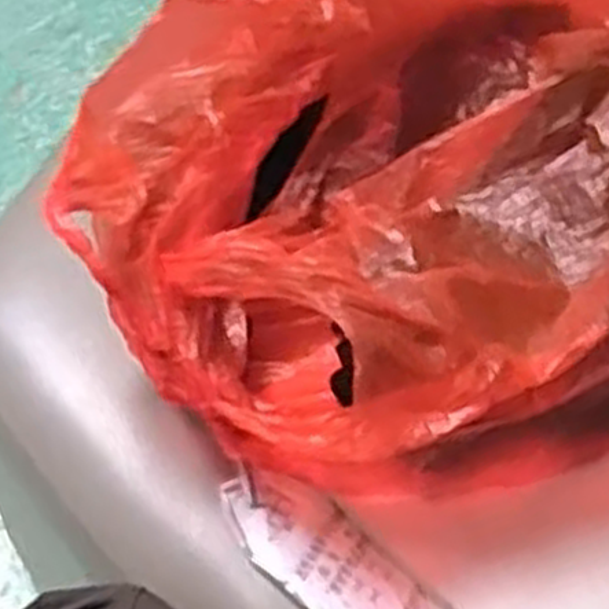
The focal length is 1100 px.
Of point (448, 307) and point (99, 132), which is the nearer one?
point (448, 307)

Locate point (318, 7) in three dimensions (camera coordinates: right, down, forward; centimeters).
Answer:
(0.8, -16.3, 60.4)

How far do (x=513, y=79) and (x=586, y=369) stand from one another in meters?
0.220

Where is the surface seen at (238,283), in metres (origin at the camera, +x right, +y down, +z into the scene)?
(-0.032, -0.010, 0.550)

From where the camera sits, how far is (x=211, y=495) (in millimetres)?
615

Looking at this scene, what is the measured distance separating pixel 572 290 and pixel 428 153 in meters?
0.121

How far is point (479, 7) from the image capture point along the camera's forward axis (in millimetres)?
678

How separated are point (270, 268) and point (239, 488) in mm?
141

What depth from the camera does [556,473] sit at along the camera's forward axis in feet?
1.982

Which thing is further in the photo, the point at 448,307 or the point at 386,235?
the point at 386,235

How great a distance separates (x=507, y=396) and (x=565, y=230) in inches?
4.85

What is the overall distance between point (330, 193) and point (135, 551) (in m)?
0.236

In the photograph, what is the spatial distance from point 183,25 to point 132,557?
12.03 inches

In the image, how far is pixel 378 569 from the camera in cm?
58.9

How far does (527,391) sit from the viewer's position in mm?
529

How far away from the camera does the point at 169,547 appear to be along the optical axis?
2.010 ft

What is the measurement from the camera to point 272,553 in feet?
1.937

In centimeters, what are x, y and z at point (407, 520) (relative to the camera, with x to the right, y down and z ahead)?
(5.6, 11.6, 58.9)

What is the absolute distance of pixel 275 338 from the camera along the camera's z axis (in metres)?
0.677

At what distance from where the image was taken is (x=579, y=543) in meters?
0.585
